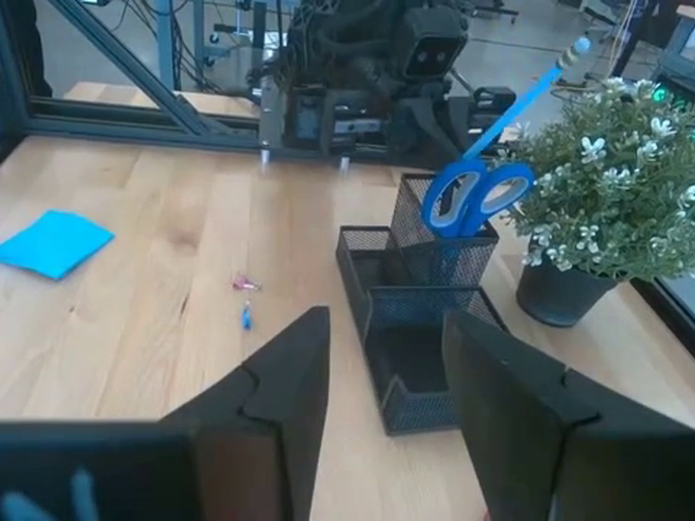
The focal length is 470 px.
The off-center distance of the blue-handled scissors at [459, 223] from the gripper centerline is 0.079 metres right.
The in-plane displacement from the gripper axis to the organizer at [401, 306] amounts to 0.041 metres right and 0.124 metres down.
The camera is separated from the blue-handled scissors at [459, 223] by 0.357 metres.
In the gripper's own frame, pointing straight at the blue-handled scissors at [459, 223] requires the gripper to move down.
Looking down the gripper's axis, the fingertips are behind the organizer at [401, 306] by 0.267 metres.
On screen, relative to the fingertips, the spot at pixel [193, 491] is lower.
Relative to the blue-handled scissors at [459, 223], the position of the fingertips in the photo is lower.
